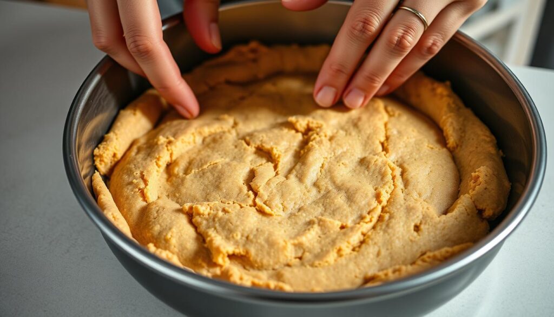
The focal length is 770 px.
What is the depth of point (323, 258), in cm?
36.2
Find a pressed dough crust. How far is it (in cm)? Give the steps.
Location: (298, 175)
Opposite edges: (96, 165), (508, 185)
Apparent size = sqrt((508 - 96)^2 + (185 - 165)^2) = 412 px
True size ≈ 22.0 cm
Depth = focal length * true size / apparent size = 770 * 22.0 / 412 = 41.1 cm
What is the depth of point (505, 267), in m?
0.394
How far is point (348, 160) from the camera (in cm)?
41.9
